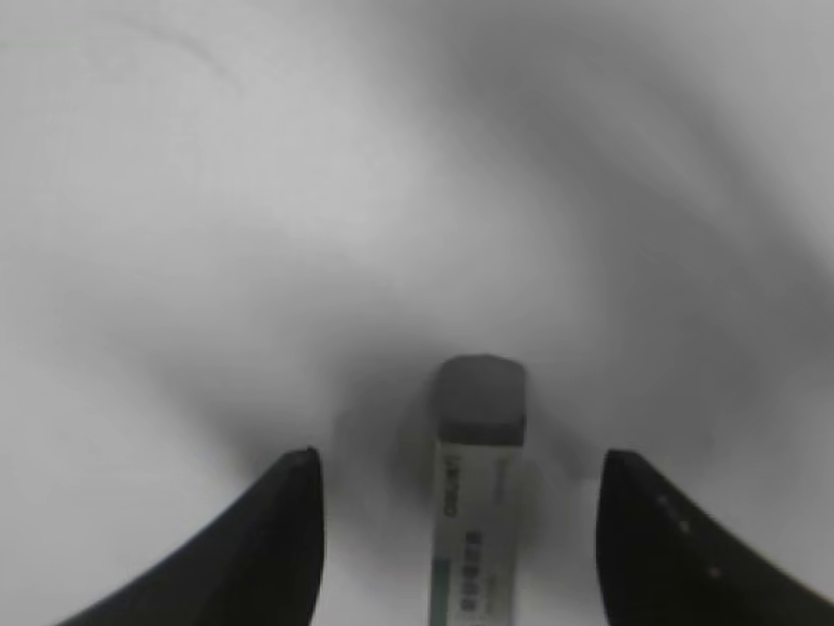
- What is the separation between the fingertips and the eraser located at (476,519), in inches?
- 0.4 inches
